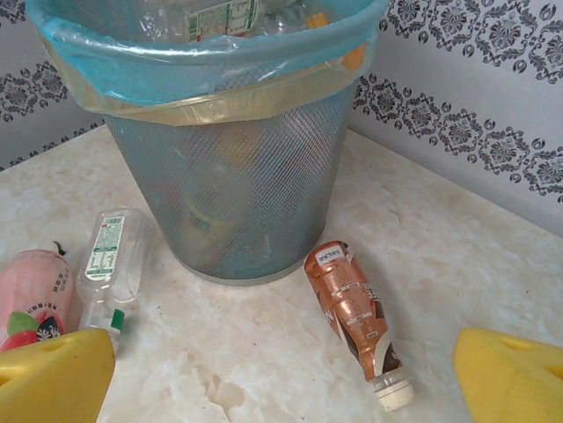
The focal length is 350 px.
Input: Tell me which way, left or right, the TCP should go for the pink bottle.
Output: Left.
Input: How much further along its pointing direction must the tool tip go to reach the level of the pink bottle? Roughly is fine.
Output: 0.21 metres.
